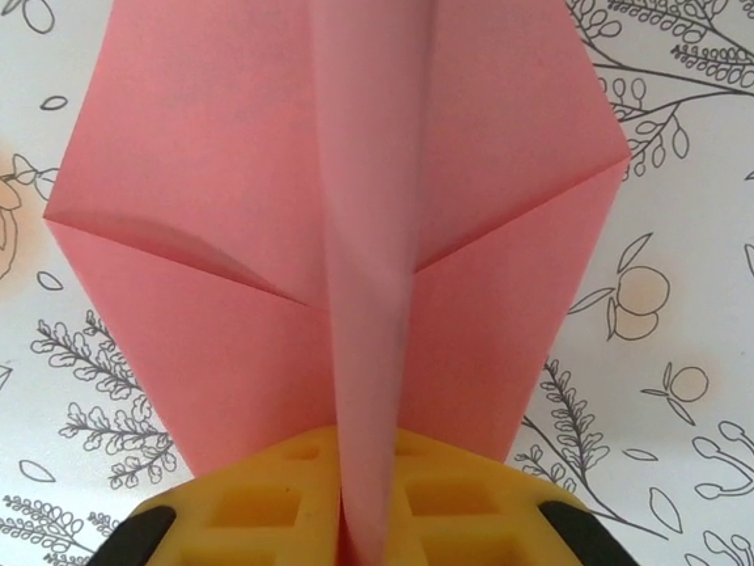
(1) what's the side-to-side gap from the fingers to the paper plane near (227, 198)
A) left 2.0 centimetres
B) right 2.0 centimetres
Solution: A
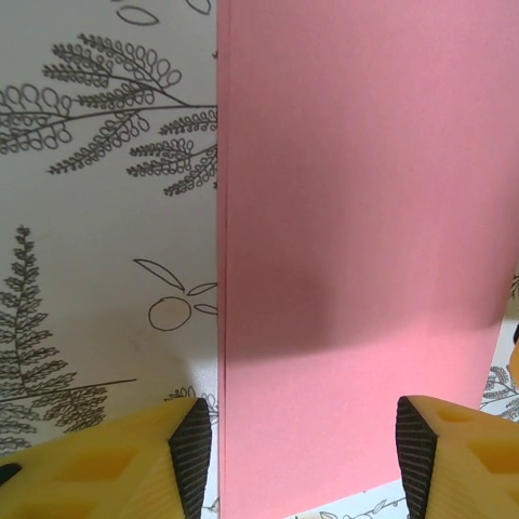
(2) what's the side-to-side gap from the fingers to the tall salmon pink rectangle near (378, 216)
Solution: Right 1.8 centimetres
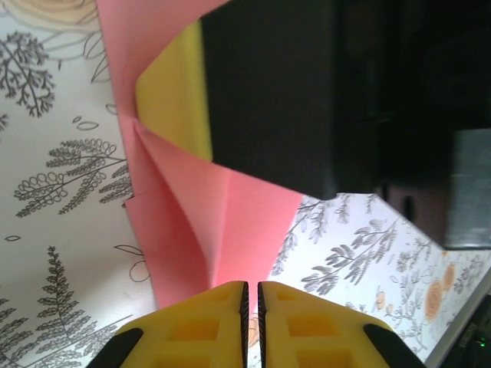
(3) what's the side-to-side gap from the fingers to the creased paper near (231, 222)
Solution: Left 1.0 centimetres
